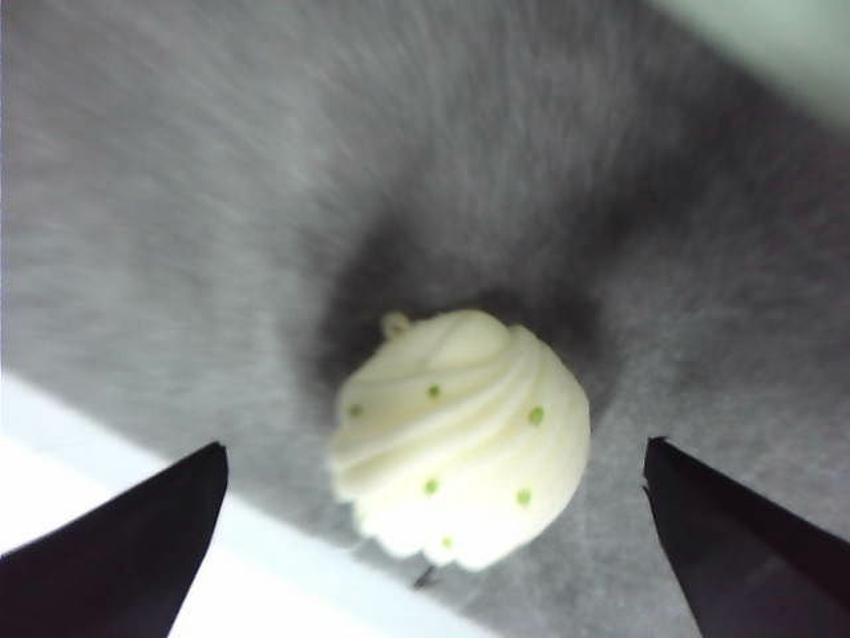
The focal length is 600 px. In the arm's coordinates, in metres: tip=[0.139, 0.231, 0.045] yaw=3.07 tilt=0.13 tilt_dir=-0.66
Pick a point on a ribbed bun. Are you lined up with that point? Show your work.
Ribbed bun: pixel (458, 436)
Going straight down, the gripper lands at: (440, 461)
Gap right in the image ≈ 0.004 m
Gap up in the image ≈ 0.006 m
Image right, in the arm's axes = (cos(yaw), sin(yaw)) = (cos(3.07), sin(3.07)) = (-0.997, 0.072)
Image up, in the arm's axes = (-sin(yaw), cos(yaw)) = (-0.072, -0.997)
Move = gap right * image right + gap up * image up = 0.004 * (-0.997, 0.072) + 0.006 * (-0.072, -0.997) = (-0.004, -0.006) m
Goal = tip + move = (0.139, 0.231) + (-0.004, -0.006) = (0.135, 0.225) m
Distance to move = sqrt((-0.004)^2 + (-0.006)^2) = 0.007 m
Lined up (within 0.02 m)? 0.007 < 0.02, so yes
